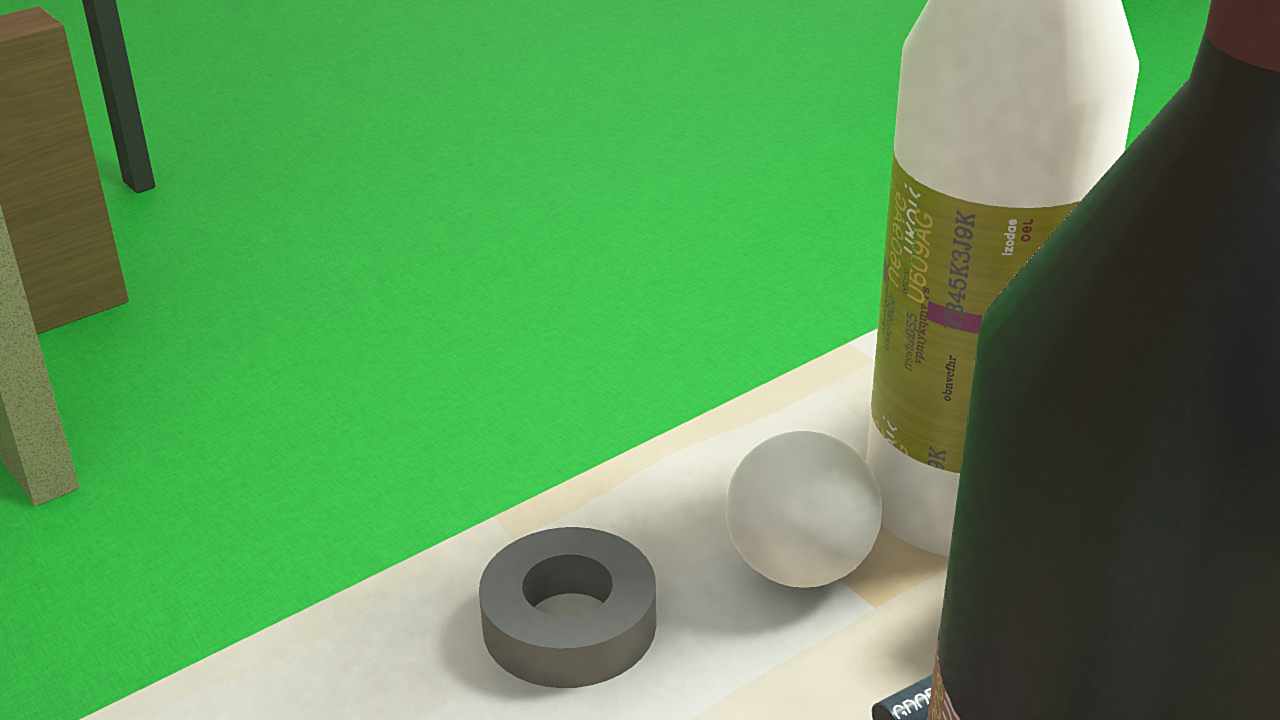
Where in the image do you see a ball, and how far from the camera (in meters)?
(803, 508), 0.537 meters

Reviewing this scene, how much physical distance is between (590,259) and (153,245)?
0.701 m

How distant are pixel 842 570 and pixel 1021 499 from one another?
11.11 inches

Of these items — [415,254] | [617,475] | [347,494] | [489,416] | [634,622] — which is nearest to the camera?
[634,622]

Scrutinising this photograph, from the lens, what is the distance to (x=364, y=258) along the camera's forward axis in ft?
7.962

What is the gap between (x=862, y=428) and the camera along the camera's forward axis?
651 mm

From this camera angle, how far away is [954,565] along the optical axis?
0.308 metres

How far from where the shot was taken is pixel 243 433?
205.5cm

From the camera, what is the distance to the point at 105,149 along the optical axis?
9.033ft

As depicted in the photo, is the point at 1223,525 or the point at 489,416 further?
the point at 489,416

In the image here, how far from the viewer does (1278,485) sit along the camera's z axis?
0.243 meters

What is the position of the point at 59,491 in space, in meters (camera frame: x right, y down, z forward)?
(-0.727, 0.165, 1.942)

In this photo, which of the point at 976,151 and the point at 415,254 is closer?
the point at 976,151

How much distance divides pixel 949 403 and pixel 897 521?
6.4 centimetres

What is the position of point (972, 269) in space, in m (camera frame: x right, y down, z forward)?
(0.110, -0.030, 0.515)

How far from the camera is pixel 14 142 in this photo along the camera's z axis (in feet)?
6.912

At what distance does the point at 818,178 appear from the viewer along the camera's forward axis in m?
2.626

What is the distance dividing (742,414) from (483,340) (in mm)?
1594
